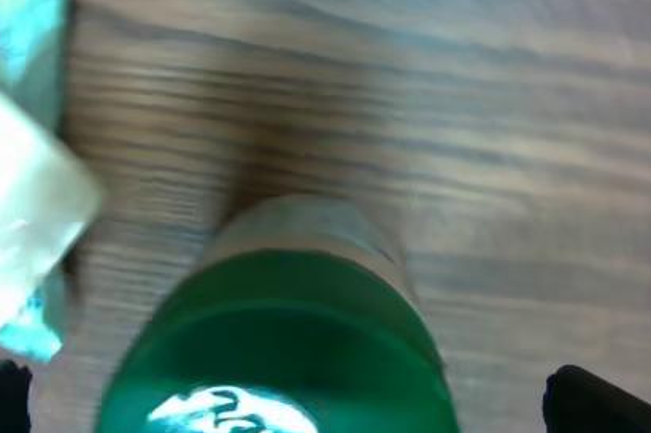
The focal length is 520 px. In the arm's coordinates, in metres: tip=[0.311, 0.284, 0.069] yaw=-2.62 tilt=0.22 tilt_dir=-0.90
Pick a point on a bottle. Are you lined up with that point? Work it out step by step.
Bottle: at (280, 378)
Spot straight below the gripper: (299, 389)
Gap right in the picture ~ -0.002 m
Gap up in the picture ~ 0.012 m
Picture right, in the arm's axes = (cos(yaw), sin(yaw)) = (cos(-2.62), sin(-2.62)) = (-0.867, -0.498)
Picture up, in the arm's axes = (-sin(yaw), cos(yaw)) = (0.498, -0.867)
Move = gap right * picture right + gap up * picture up = -0.002 * (-0.867, -0.498) + 0.012 * (0.498, -0.867) = (0.008, -0.009) m
New position = tip + move = (0.311, 0.284) + (0.008, -0.009) = (0.319, 0.275) m
Distance to move = sqrt(0.008**2 + (-0.009)**2) = 0.012 m
Lined up (within 0.02 m)? 0.012 < 0.02, so yes
